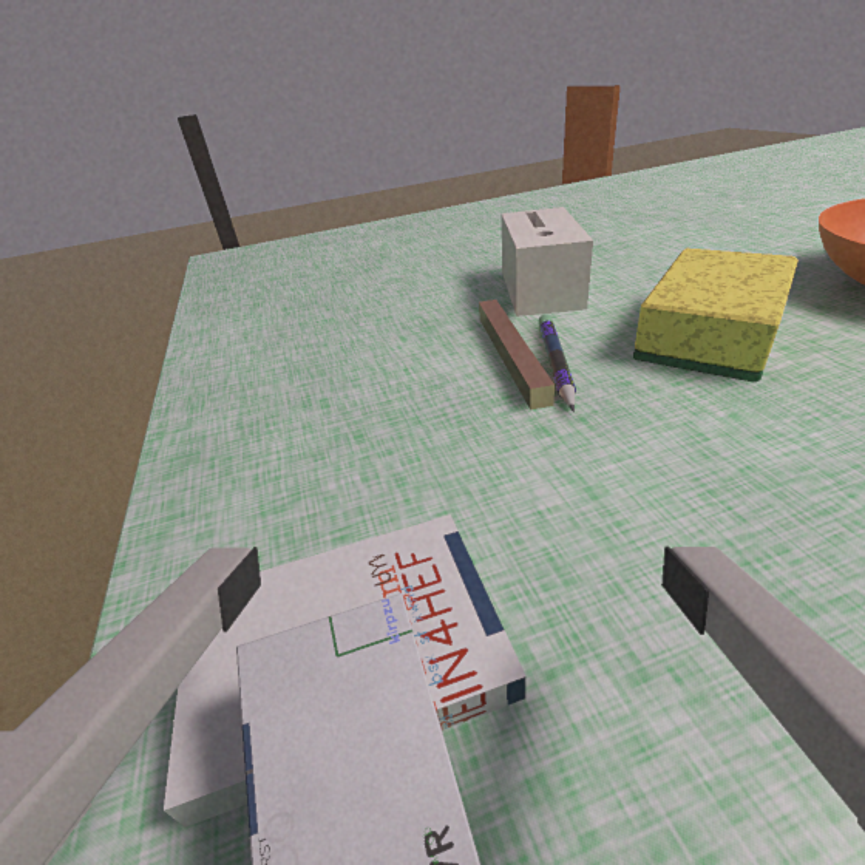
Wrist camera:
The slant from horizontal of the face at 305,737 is 16°.
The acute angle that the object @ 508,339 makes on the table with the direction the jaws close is 80°.
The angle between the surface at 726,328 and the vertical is 0°.
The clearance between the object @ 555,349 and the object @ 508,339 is 0.004 meters.
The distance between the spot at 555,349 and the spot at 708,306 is 0.086 meters.
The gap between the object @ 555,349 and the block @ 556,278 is 0.022 meters.
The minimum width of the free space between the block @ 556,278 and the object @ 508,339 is 0.014 meters.
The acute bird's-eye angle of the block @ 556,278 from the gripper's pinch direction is 88°.
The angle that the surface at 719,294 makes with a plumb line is 90°.
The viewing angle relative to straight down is 53°.
